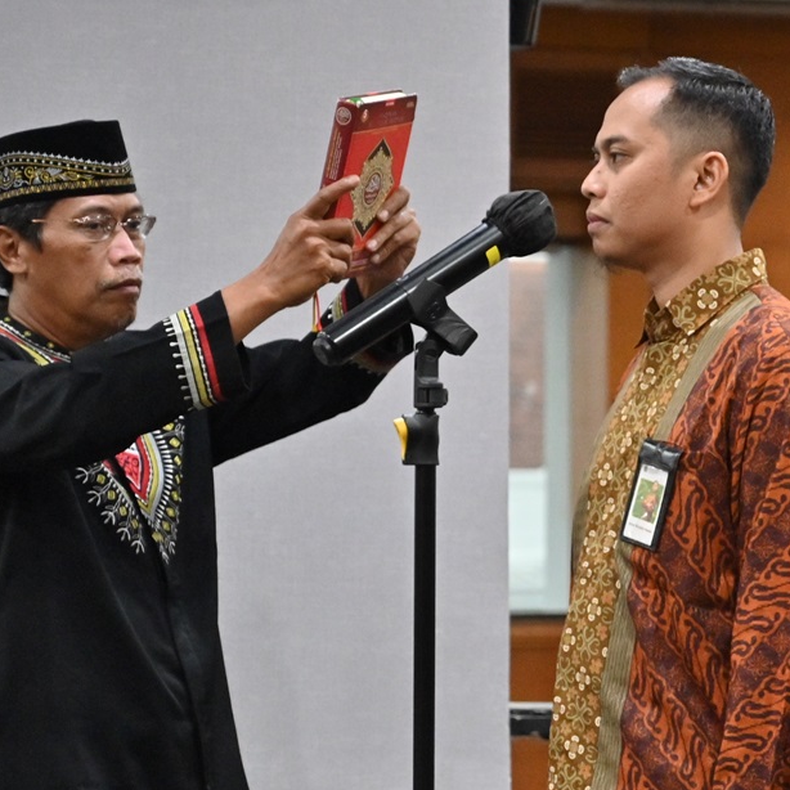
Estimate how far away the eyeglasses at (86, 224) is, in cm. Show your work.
Endpoints: (15, 227), (156, 224)
Real span ≈ 15.8 cm
Span in pixels = √((156 − 15)² + (227 − 224)²) = 141 px
Focal length ≈ 4530 px
Depth = focal length × real span ÷ span in pixels = 4530 × 15.8 ÷ 141 = 507.6 cm
